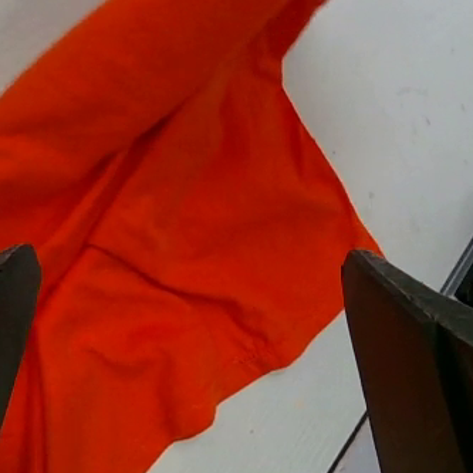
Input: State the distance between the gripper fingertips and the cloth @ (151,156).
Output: 0.190 meters
